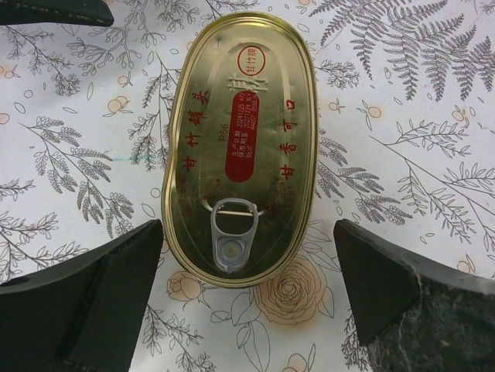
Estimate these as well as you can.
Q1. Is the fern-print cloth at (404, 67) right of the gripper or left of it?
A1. Right, that's it.

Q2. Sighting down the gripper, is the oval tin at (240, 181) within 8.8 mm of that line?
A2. no

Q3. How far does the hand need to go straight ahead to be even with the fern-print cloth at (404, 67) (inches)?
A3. About 4.7 in, forward only.

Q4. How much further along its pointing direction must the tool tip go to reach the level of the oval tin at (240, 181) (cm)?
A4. 1.2 cm ahead.

